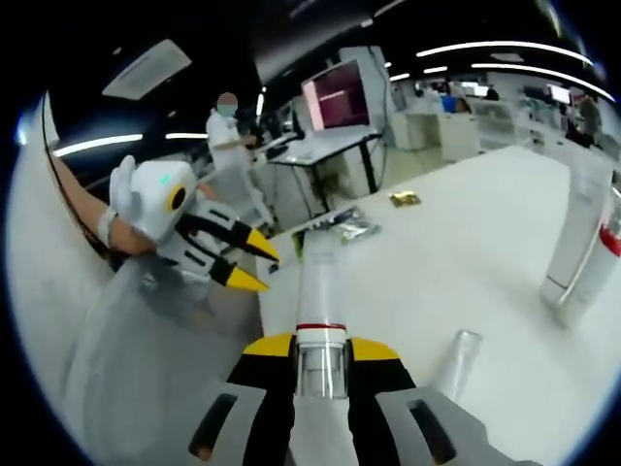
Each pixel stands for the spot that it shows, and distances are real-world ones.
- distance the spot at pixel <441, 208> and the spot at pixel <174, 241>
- Approximately 0.442 meters
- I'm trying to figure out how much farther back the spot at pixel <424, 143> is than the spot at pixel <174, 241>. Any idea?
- Approximately 2.629 meters
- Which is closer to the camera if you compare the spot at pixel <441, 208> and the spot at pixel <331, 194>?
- The spot at pixel <441, 208>
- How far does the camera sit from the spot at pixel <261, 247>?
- Approximately 0.231 meters
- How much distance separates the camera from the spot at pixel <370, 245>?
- Approximately 0.341 meters
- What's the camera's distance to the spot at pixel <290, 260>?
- Approximately 0.372 meters
